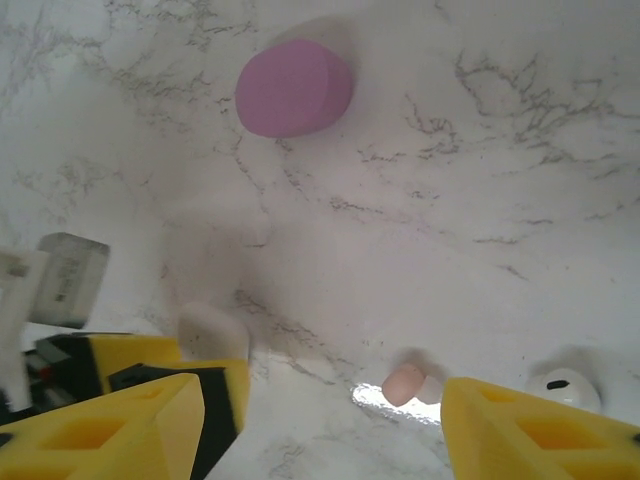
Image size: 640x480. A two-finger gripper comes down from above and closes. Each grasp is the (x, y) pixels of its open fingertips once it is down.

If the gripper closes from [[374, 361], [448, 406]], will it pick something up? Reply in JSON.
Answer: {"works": false, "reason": "slips"}

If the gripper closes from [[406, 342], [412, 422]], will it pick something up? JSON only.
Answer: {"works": true}

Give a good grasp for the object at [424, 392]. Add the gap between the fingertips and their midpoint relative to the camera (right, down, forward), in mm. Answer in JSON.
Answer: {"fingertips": [[403, 340], [418, 423]], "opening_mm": 39, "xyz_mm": [42, 65, 183]}

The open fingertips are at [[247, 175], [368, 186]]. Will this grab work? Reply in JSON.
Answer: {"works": false, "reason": "misses"}

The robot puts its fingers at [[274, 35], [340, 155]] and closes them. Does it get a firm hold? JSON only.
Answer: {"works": true}

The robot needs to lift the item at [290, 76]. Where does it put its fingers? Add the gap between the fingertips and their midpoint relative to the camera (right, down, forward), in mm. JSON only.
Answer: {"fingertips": [[299, 34], [304, 159]], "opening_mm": 62, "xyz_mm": [-9, -74, 200]}

